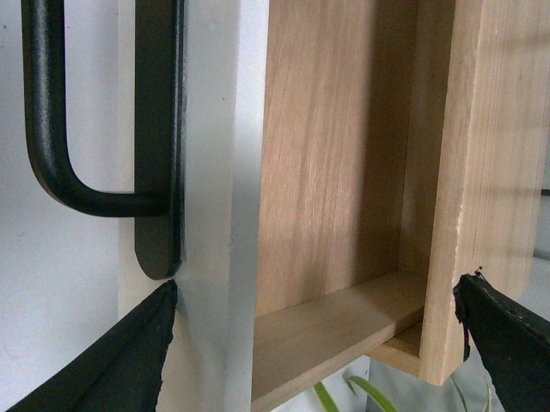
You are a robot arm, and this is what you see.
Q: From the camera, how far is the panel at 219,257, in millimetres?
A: 85 mm.
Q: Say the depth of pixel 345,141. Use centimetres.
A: 22 cm.
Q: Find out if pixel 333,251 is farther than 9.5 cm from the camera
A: Yes.
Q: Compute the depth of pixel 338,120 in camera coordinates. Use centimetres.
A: 21 cm.
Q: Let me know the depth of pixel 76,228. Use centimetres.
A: 23 cm.
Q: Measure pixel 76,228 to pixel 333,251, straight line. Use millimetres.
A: 176 mm.
